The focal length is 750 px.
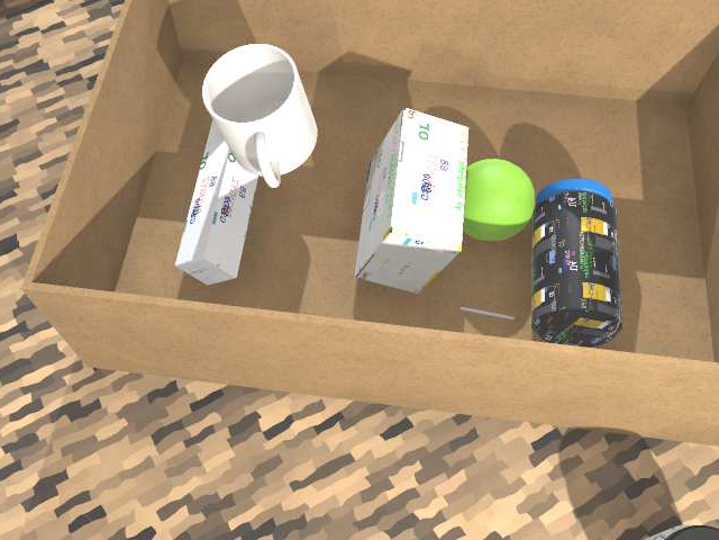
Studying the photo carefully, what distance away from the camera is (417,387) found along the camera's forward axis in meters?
0.652

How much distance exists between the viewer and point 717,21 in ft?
2.512

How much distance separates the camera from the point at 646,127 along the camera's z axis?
2.816 ft

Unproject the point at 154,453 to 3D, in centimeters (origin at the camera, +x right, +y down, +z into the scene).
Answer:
(-18.7, 16.7, 67.7)

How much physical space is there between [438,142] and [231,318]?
27.7 centimetres

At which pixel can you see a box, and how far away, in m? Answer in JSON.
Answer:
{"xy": [217, 215], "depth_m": 0.726}

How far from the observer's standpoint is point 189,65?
89.0 cm

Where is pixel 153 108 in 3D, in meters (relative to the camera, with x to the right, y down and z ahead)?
(-0.223, -0.175, 0.804)

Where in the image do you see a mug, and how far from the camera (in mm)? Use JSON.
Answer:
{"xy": [254, 97], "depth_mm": 757}

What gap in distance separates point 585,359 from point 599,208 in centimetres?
21.0

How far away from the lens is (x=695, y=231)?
79.6cm

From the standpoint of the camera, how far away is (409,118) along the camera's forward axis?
0.716m

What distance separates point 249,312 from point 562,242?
1.014ft

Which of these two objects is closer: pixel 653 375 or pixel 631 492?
pixel 653 375

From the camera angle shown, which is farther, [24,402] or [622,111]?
[622,111]

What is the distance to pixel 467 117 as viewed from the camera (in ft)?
2.823

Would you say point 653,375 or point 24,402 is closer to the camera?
point 653,375

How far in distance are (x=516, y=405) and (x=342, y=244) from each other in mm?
242

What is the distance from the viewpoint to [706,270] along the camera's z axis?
30.32 inches

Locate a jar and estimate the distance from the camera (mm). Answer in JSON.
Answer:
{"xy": [575, 264], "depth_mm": 685}
